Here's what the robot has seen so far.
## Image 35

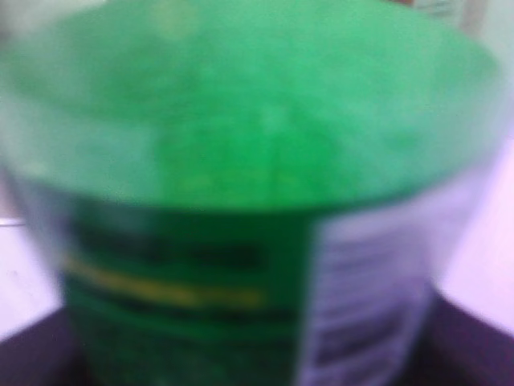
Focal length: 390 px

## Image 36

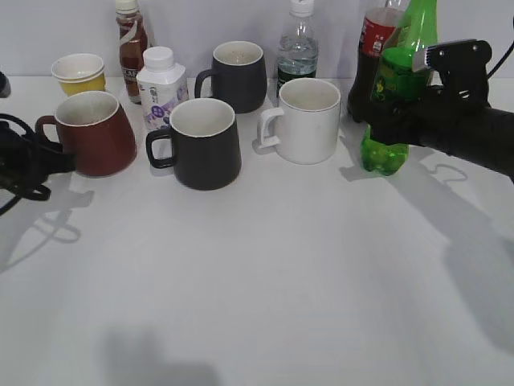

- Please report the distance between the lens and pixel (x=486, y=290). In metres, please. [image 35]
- ~0.165 m
